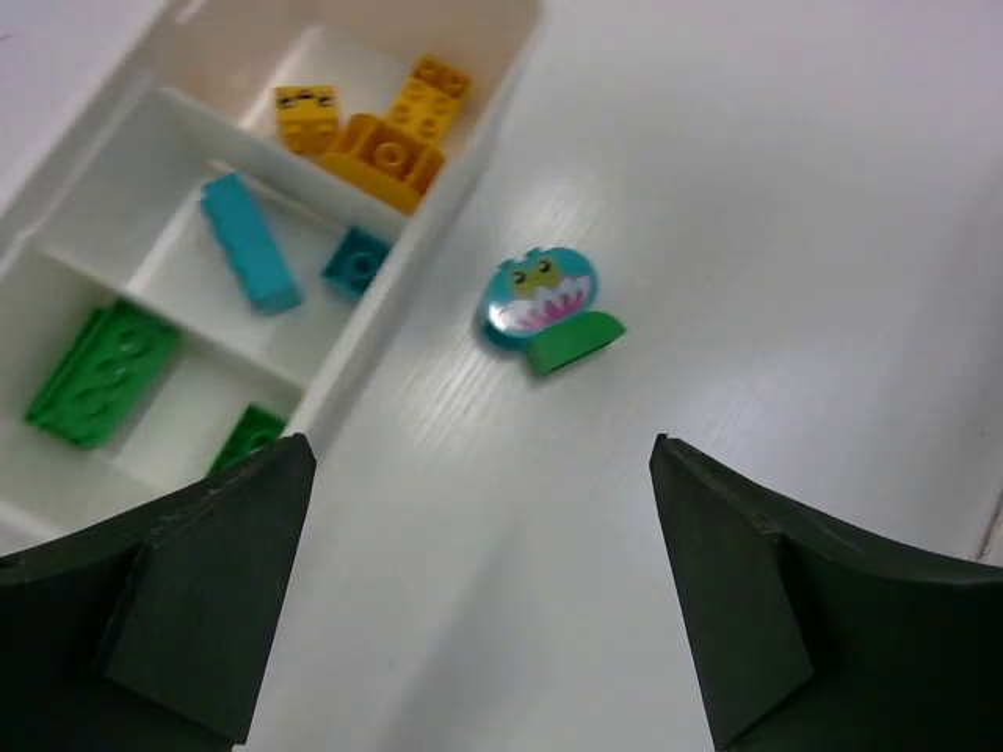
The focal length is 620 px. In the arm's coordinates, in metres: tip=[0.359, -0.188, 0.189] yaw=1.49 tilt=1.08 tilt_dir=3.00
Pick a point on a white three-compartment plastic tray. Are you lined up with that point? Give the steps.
White three-compartment plastic tray: at (452, 176)
Going straight down, the gripper lands at: (456, 483)
Gap right in the image ≈ -0.006 m
Gap up in the image ≈ 0.123 m
Image right, in the arm's axes = (cos(yaw), sin(yaw)) = (cos(1.49), sin(1.49)) = (0.081, 0.997)
Image up, in the arm's axes = (-sin(yaw), cos(yaw)) = (-0.997, 0.081)
Move = gap right * image right + gap up * image up = -0.006 * (0.081, 0.997) + 0.123 * (-0.997, 0.081) = (-0.123, 0.004) m
New position = tip + move = (0.359, -0.188) + (-0.123, 0.004) = (0.236, -0.184) m
Length of the move = sqrt((-0.123)^2 + 0.004^2) = 0.123 m
Lined up (within 0.02 m)? 0.123 >= 0.02, so no
